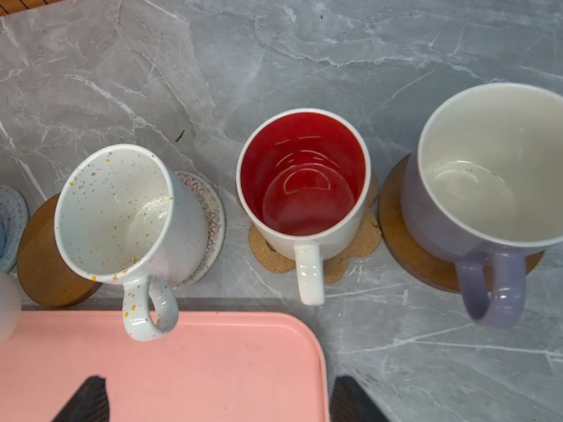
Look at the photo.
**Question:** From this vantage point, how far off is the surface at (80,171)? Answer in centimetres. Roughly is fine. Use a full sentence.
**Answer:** The distance between the lens and the surface at (80,171) is 24 centimetres.

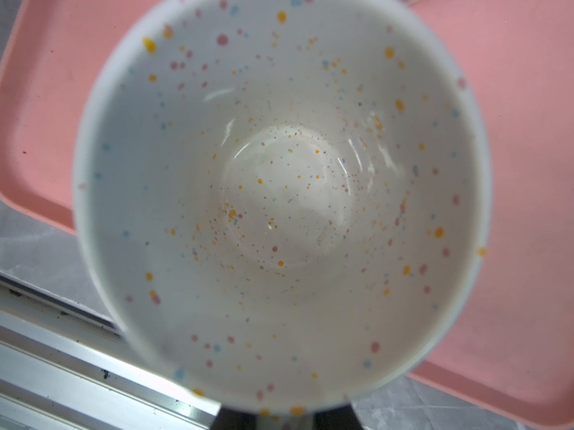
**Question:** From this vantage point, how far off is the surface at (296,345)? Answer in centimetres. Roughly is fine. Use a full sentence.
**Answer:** The distance between the lens and the surface at (296,345) is 7 centimetres.

